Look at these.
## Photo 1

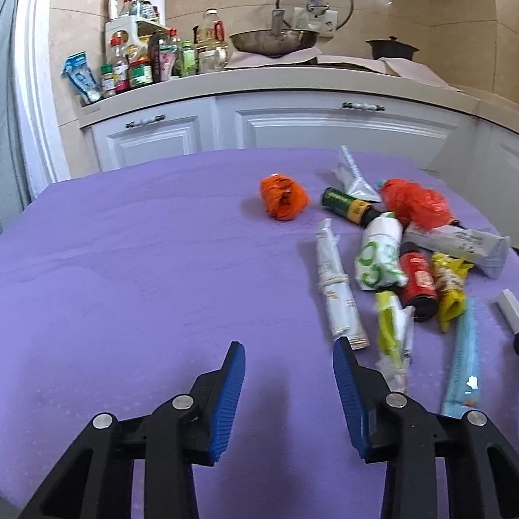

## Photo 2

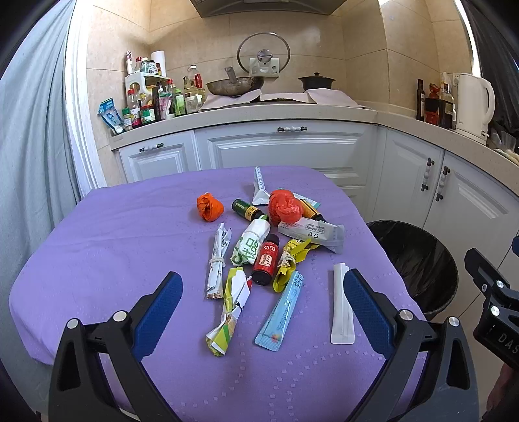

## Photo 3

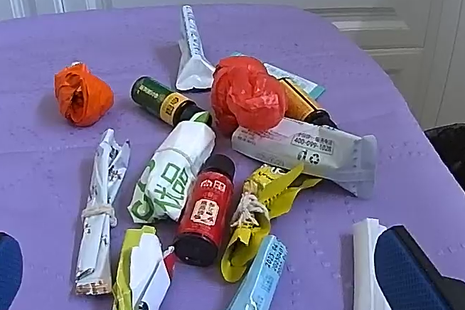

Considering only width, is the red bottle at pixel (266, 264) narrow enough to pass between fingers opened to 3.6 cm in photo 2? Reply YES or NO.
YES.

